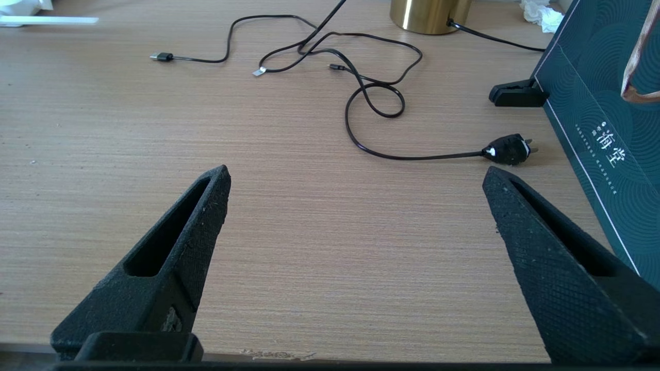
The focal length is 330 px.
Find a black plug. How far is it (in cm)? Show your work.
Position in the image: (507, 151)
Opposite edges: (504, 136), (514, 165)
Apparent size = √((514 - 504)² + (165 - 136)²) = 31 px
True size ≈ 3.1 cm
Depth = focal length × true size / apparent size = 330 × 3.1 / 31 = 33.0 cm
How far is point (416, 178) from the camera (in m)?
0.333
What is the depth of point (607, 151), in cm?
30.0
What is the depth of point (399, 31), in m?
0.490
